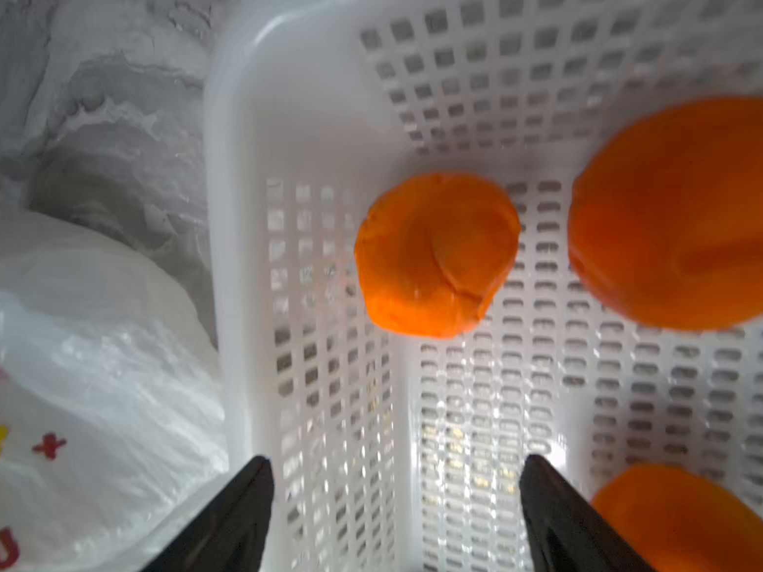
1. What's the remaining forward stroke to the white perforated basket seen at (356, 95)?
approximately 8.2cm
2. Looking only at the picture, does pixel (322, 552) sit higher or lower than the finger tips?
lower
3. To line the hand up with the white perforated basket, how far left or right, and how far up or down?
1.8cm to the left, 9.3cm up
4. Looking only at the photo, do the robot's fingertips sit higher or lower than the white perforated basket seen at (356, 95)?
lower
